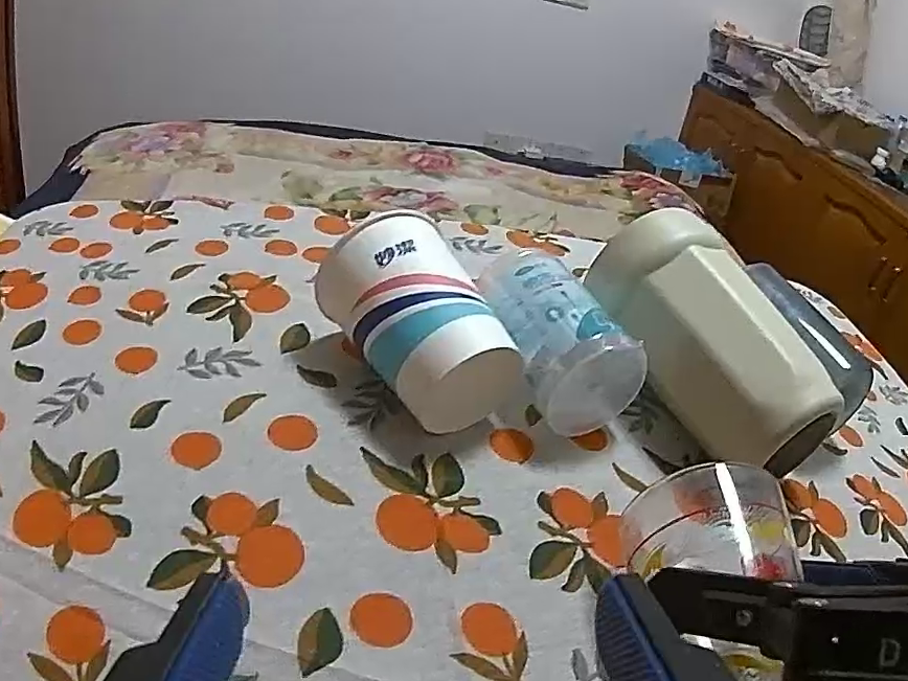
[request] Suppose someone pokes the wooden sideboard at (844,234) so it slides right in the picture; does it go away from the centre or toward the centre of the frame?
[reply] Away from the centre.
[request] Which half of the photo should I crop off to keep the part of the wooden sideboard at (844,234), right or left?
[reply] Left.
